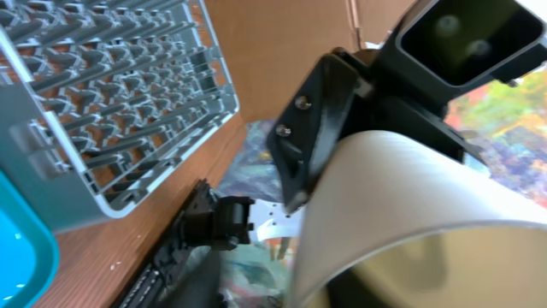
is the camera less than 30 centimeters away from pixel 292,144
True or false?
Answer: True
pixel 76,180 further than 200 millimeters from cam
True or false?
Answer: True
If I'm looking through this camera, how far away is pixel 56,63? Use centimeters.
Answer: 38.2 centimeters
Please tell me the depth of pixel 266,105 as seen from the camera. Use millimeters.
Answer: 969 millimeters
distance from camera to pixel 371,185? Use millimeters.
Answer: 74 millimeters
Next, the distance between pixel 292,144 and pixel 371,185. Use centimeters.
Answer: 7.1 centimeters
